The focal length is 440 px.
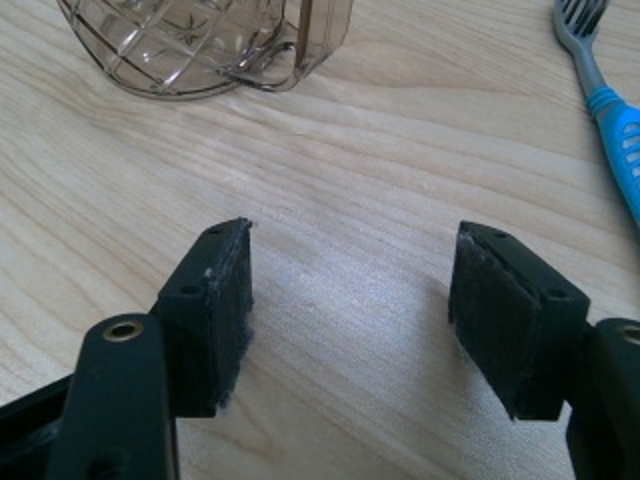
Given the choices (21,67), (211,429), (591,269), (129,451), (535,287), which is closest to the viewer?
(129,451)

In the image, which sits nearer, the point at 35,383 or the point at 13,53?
the point at 35,383

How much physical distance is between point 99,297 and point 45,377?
2.1cm

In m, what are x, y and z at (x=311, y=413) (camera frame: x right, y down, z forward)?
(-0.002, 0.038, 0.096)

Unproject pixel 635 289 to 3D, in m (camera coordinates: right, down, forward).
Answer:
(0.081, 0.013, 0.112)

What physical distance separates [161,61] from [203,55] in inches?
0.51

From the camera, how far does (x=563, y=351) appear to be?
0.068 metres

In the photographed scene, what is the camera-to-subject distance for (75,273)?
111 millimetres

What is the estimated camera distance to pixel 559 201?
0.125m

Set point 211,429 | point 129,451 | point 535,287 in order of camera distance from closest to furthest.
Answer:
point 129,451, point 535,287, point 211,429

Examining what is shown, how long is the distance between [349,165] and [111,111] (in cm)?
8.0

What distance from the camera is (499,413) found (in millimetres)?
96

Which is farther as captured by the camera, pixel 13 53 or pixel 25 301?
pixel 13 53

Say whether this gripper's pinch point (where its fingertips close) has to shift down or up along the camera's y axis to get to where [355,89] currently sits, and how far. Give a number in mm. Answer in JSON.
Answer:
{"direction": "up", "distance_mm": 58}

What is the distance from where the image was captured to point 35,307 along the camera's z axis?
0.107m

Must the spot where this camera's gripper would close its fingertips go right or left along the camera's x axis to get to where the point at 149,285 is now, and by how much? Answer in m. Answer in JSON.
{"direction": "left", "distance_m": 0.052}

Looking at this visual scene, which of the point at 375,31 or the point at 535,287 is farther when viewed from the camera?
the point at 375,31

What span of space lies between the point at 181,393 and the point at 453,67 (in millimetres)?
138

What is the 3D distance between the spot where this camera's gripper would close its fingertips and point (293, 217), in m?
0.022

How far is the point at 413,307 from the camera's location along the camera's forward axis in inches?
4.27

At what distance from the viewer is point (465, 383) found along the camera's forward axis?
0.099 m

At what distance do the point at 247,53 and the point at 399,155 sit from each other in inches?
2.26

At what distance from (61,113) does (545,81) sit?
6.41 inches

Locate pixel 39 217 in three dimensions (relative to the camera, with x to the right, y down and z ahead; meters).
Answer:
(-0.078, -0.006, 0.120)

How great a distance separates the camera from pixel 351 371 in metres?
0.100

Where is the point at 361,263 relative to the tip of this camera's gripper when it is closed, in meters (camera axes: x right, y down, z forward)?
(0.003, 0.000, 0.002)

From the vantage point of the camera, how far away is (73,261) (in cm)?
11.3
